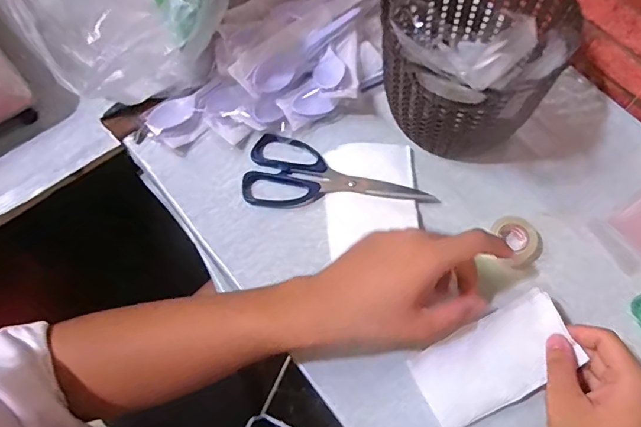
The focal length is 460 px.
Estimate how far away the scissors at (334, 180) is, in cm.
44.9
